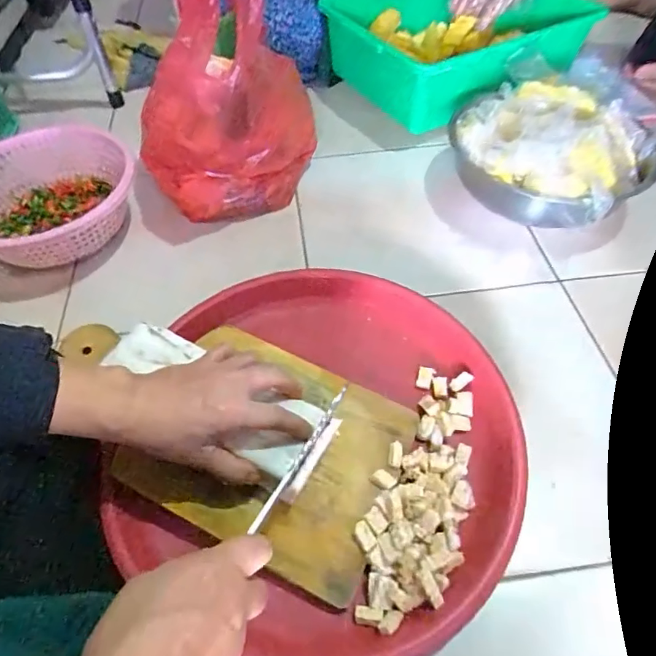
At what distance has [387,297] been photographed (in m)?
0.542

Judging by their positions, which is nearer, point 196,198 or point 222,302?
point 222,302

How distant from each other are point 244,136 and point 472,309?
34.3cm

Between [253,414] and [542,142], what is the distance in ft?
1.481

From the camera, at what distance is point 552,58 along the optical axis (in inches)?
28.76

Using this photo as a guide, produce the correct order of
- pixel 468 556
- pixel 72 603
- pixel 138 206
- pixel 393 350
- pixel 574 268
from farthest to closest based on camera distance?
pixel 138 206 → pixel 574 268 → pixel 393 350 → pixel 468 556 → pixel 72 603

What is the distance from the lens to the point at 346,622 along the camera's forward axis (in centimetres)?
38.1

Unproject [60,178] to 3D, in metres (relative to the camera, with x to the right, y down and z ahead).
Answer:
(-0.390, -0.218, 0.688)

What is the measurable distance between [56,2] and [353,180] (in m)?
0.806

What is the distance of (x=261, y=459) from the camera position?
1.308ft

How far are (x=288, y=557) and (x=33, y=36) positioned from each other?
1201mm

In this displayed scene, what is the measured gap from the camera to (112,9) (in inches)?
53.95

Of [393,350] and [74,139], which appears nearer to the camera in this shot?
[393,350]

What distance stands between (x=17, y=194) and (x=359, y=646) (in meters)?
0.705

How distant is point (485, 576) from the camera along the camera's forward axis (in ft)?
1.262

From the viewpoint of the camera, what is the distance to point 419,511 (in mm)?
412

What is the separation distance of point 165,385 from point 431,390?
0.267 m

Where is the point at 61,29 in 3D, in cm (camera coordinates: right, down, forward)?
(-57.9, -64.9, 101.5)

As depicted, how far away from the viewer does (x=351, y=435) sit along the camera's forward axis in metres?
0.459

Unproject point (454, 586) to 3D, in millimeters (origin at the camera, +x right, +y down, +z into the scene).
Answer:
(99, 202, 387)

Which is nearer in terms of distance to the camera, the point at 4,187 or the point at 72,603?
the point at 72,603

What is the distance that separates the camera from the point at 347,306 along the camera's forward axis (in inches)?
21.58

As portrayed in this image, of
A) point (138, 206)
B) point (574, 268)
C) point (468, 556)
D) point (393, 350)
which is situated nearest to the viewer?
point (468, 556)
